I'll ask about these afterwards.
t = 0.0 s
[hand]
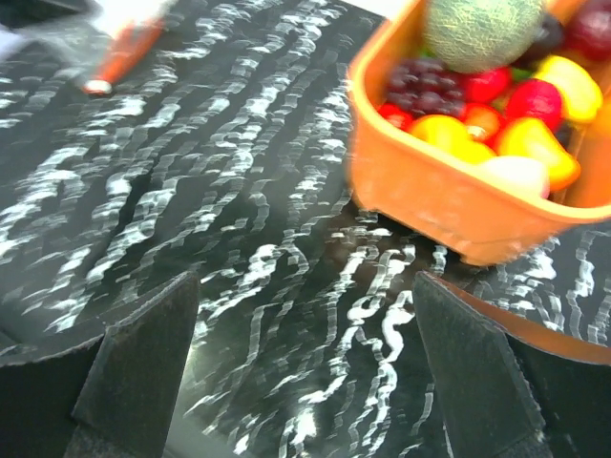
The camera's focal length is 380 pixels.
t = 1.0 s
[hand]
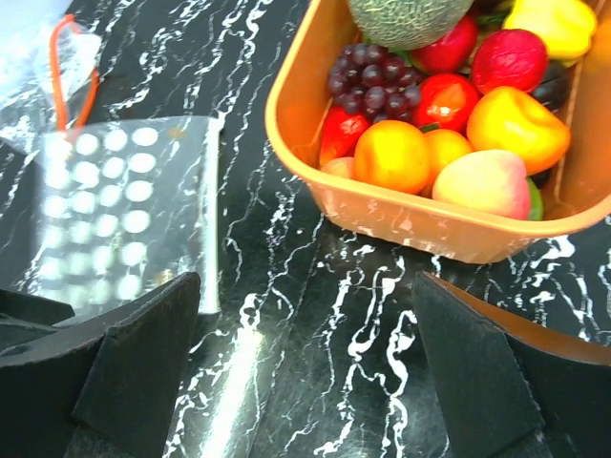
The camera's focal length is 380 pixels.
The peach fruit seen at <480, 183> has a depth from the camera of 28.2 centimetres.
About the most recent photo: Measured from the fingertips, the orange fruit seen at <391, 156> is 19.8 centimetres away.
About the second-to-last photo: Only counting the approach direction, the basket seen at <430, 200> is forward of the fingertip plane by 19.0 centimetres.
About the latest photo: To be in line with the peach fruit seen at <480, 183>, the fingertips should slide 13.2 centimetres to the right.
